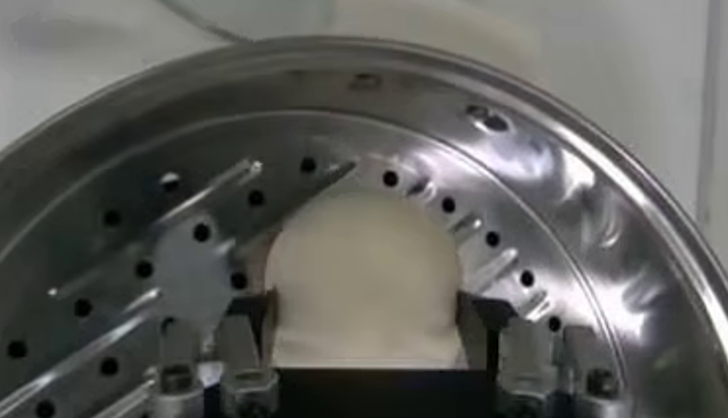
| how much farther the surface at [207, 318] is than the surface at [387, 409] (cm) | 8.6 |
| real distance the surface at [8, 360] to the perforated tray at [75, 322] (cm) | 2.4 |
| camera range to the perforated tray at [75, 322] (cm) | 22.7 |
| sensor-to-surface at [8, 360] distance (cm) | 21.9 |
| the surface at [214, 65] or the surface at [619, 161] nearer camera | surface at [214, 65] |
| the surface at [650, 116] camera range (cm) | 49.2 |
